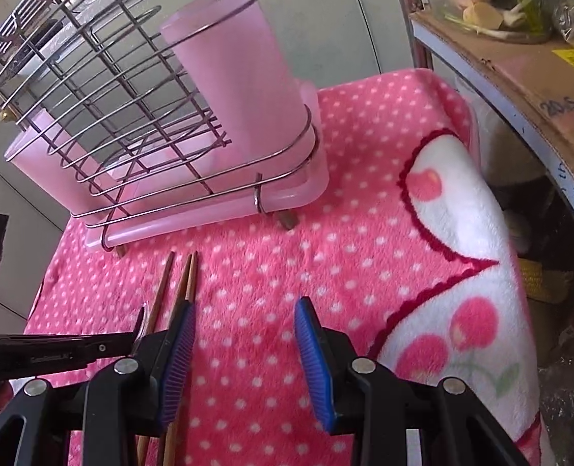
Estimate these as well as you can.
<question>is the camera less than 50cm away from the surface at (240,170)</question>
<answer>Yes</answer>
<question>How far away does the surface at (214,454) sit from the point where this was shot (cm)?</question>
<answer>About 15.8cm</answer>
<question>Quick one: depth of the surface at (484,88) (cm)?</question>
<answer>About 26.3cm</answer>
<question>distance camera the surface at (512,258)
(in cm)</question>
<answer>About 15.4cm</answer>
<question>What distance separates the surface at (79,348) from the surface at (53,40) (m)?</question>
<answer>About 1.093m</answer>
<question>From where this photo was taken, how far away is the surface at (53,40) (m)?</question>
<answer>About 0.673m</answer>
